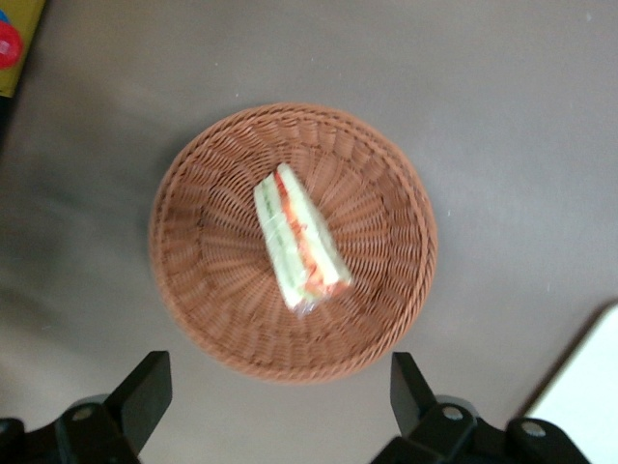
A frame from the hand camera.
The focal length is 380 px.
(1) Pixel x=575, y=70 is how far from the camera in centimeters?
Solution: Its depth is about 38.3 centimetres.
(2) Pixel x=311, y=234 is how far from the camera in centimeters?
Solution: Its depth is about 33.2 centimetres.
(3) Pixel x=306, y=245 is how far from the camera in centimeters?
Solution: Its depth is about 32.7 centimetres.
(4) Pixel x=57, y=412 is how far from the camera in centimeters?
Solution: Its depth is about 49.8 centimetres.
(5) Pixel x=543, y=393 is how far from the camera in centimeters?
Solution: Its depth is about 45.6 centimetres.
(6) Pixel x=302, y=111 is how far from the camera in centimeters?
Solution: Its depth is about 34.9 centimetres.
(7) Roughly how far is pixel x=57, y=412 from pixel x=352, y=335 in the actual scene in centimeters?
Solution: Around 41.3 centimetres.
